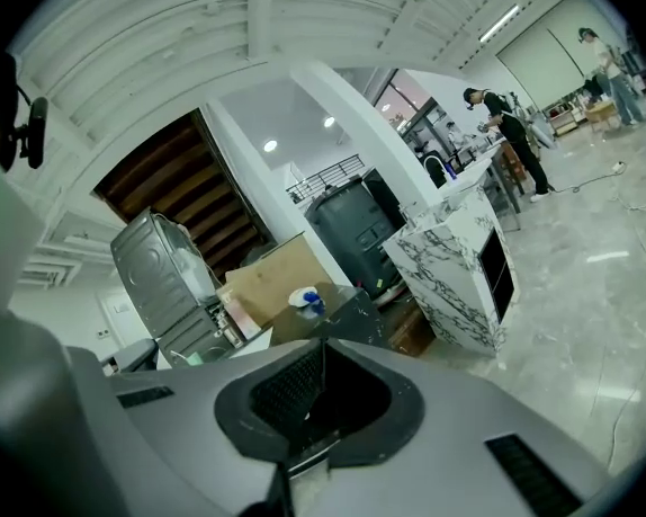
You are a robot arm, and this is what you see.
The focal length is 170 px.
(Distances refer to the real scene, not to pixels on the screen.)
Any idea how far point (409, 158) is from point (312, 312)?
around 131.5 centimeters
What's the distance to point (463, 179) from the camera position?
around 110.8 centimeters
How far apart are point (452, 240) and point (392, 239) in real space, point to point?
around 41.2 centimeters
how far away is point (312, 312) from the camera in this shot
around 48.8 centimeters
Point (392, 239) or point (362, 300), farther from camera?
point (392, 239)
